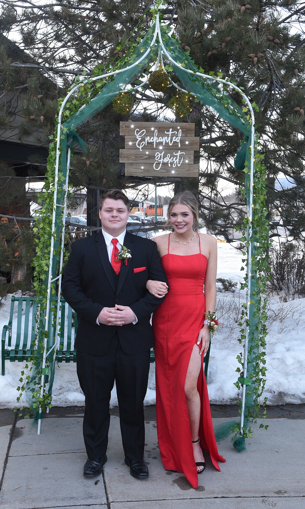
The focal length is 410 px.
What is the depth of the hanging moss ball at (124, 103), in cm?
416.4
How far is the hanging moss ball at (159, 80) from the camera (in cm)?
393.9
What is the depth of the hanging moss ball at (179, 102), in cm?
427.3
